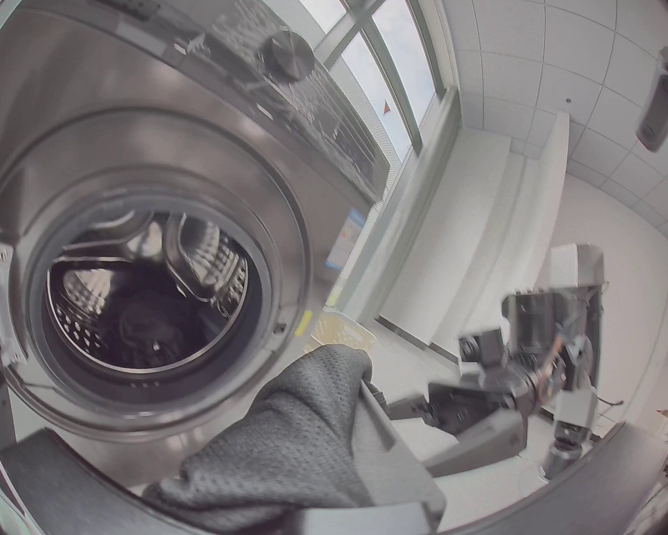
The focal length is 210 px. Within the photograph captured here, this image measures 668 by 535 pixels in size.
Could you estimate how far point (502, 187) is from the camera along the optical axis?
2.047m

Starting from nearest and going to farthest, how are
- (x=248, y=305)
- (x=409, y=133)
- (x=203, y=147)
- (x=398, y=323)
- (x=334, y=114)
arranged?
(x=203, y=147)
(x=334, y=114)
(x=248, y=305)
(x=409, y=133)
(x=398, y=323)

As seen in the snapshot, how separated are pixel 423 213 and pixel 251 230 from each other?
7.847 ft

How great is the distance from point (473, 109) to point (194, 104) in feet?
9.840

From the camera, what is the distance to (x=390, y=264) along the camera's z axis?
6.759 feet

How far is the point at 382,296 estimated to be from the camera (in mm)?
2323

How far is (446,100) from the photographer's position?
1.738 m

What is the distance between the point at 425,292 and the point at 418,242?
1.982 feet

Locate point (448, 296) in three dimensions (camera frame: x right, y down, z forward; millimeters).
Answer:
(1309, 330, 2217)

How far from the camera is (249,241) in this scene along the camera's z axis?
240 millimetres

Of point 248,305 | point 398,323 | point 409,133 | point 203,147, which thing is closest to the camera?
point 203,147

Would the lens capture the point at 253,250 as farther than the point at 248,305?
No

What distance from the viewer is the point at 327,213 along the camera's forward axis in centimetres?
31.2

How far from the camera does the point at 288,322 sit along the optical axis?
0.364 meters

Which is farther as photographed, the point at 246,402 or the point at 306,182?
the point at 246,402

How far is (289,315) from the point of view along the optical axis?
0.360 meters

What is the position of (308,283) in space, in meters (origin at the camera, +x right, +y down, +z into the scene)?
(-0.043, 0.027, 0.356)

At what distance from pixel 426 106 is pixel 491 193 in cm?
125.1

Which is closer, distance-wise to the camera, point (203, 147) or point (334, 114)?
point (203, 147)

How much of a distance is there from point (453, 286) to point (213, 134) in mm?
2544

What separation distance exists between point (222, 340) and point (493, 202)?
2.820 m

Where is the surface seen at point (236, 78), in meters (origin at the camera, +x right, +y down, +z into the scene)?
(-0.088, -0.170, 0.137)

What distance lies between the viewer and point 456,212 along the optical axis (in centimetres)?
223.8
